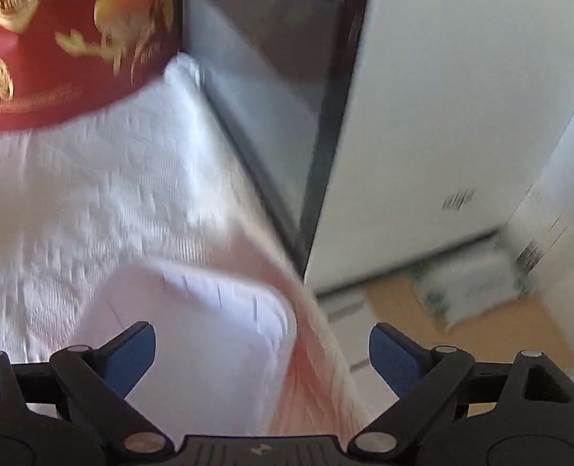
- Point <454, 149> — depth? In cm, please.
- approx. 19.5 centimeters
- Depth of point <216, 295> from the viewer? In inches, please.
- approx. 9.1 inches
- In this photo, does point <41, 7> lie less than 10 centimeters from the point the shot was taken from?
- no
